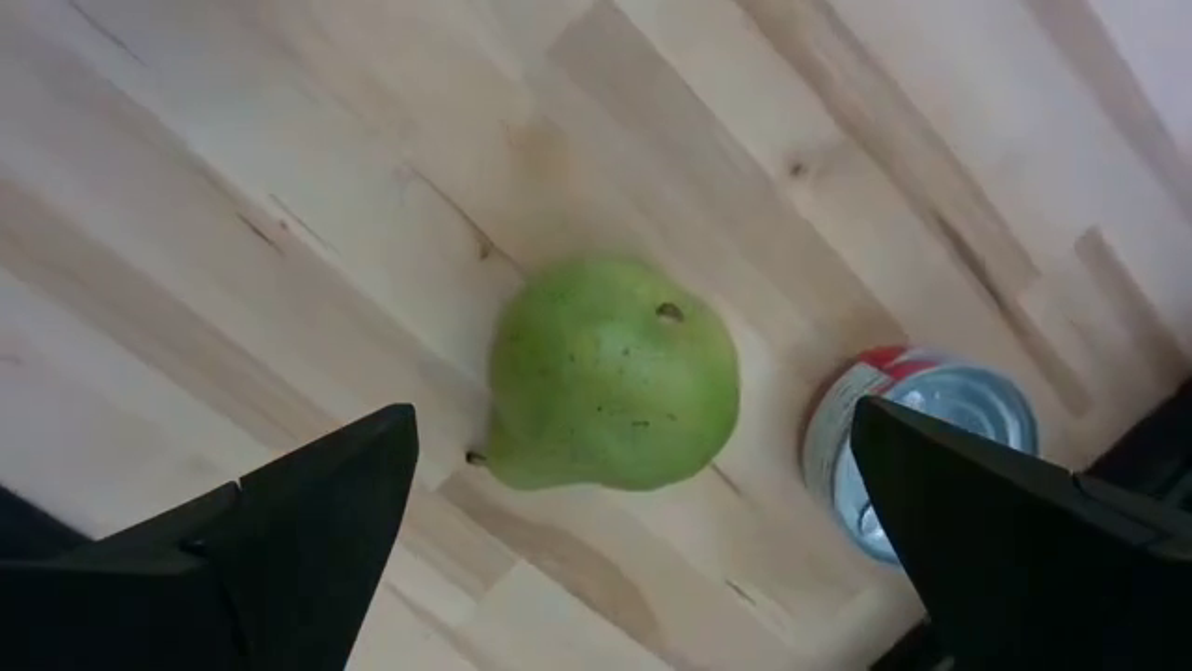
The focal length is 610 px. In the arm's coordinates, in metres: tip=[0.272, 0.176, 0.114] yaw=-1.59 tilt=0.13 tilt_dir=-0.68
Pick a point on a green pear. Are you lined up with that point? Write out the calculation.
Green pear: pixel (611, 379)
Spot straight below the gripper: (609, 338)
Error right in the image ≈ 0.000 m
Error up in the image ≈ -0.011 m
Image right, in the arm's axes = (cos(yaw), sin(yaw)) = (cos(-1.59), sin(-1.59)) = (-0.019, -1.000)
Image up, in the arm's axes = (-sin(yaw), cos(yaw)) = (1.000, -0.019)
Move = error right · image right + error up · image up = 0.000 · (-0.019, -1.000) + (-0.011) · (1.000, -0.019) = (-0.011, 0.000) m
New position = tip + move = (0.272, 0.176) + (-0.011, 0.000) = (0.261, 0.176) m
Distance to move = √((-0.011)² + 0.000²) = 0.011 m
Lined up (within 0.02 m)? 0.011 < 0.02, so yes
